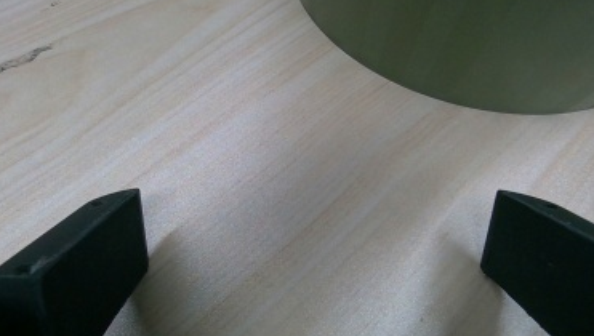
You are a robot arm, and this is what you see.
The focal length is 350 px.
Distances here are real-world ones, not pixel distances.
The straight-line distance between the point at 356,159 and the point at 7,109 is 12.1 cm.
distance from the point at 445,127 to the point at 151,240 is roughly 10.1 cm
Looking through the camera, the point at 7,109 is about 11.7 cm away.
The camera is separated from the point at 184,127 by 11.6 cm.
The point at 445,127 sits 12.0 cm from the camera.
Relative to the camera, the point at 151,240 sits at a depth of 9.7 cm.
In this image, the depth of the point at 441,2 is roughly 9.6 cm.
